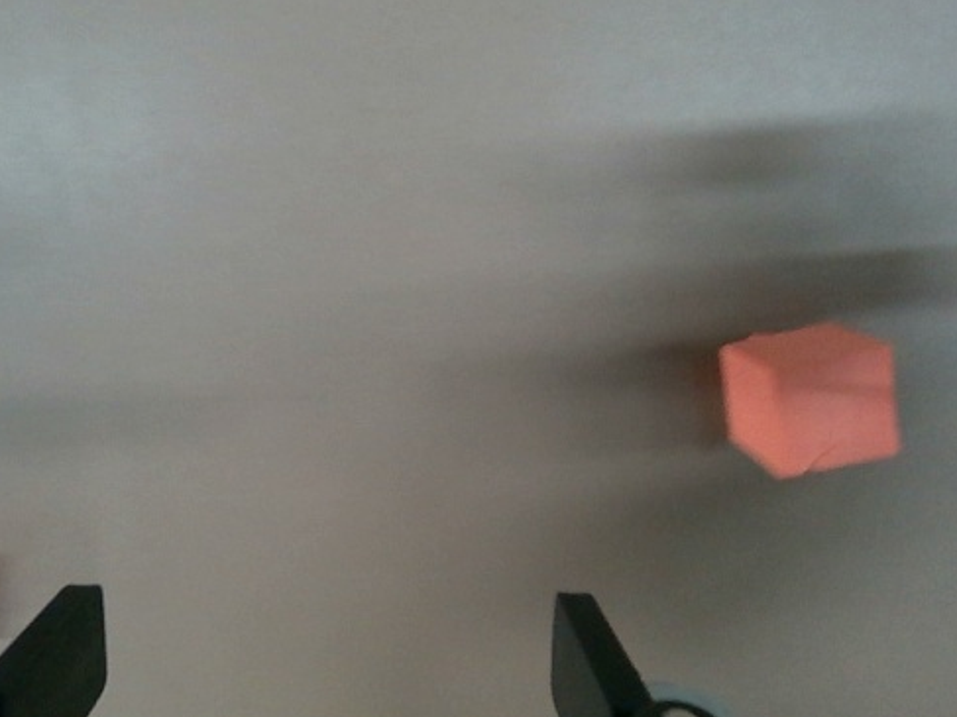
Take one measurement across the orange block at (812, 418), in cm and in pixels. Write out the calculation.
Real size ≈ 7.8 cm
Edges: (794, 329), (823, 470)
Size in the image = √((823 - 794)² + (470 - 329)²) = 144 px
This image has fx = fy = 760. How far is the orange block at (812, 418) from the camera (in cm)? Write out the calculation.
Depth = focal length · real size / size in the image = 760 · 7.8 / 144 = 41.2 cm
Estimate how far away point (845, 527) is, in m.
0.461
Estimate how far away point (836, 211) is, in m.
0.419
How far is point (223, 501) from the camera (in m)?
0.464
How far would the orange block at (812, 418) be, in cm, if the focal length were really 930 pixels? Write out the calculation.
Depth = focal length · real size / size in the image = 930 · 7.8 / 144 = 50.4 cm
